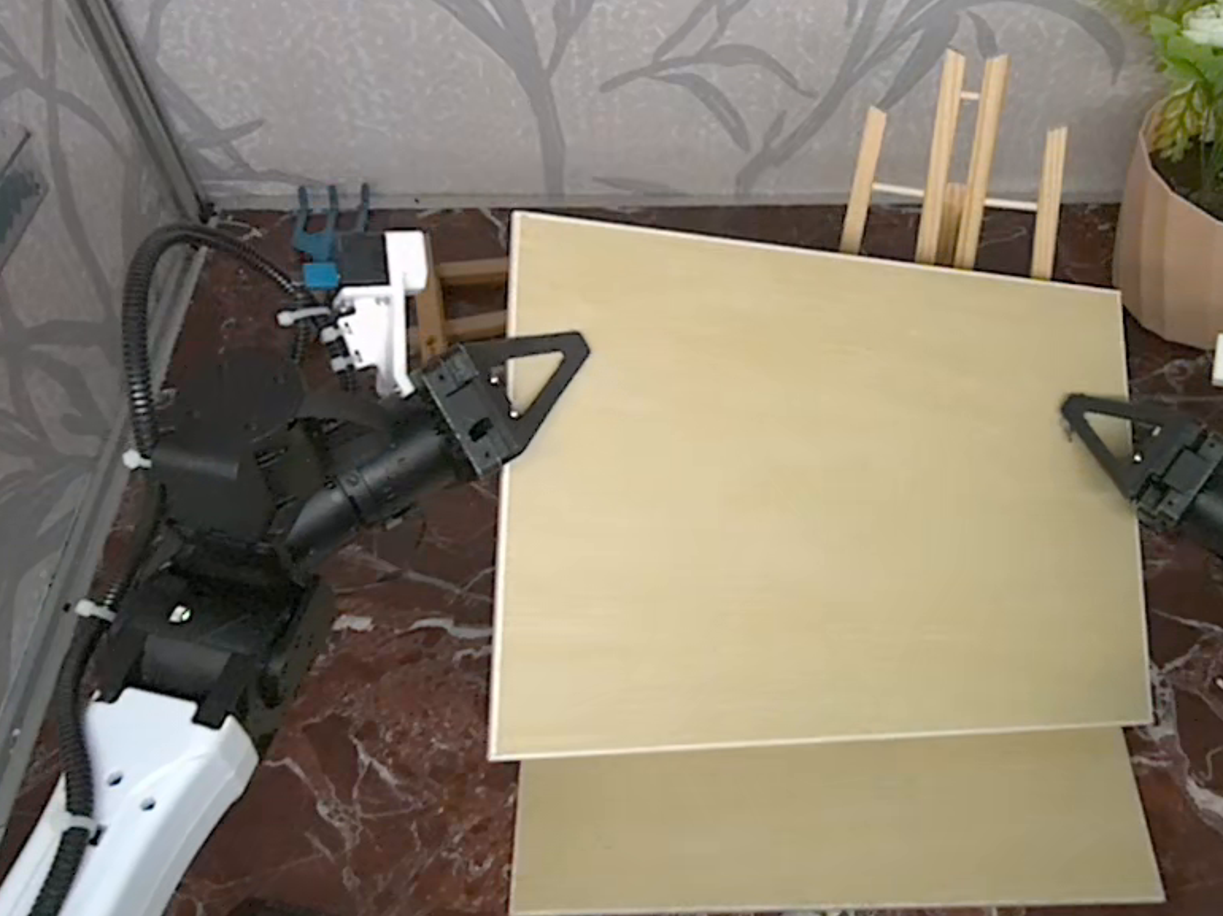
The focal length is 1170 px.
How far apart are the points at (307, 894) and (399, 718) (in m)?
0.130
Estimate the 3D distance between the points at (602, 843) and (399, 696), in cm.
19.6
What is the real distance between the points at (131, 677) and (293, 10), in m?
0.742
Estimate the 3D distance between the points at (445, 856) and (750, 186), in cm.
72.8
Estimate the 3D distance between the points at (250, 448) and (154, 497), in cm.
5.7
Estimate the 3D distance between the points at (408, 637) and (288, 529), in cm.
42.7
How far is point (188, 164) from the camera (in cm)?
121.1
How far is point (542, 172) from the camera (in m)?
1.253
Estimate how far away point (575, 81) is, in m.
1.161
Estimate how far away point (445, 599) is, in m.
0.950
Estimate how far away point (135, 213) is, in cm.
118.5
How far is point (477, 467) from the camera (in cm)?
58.6
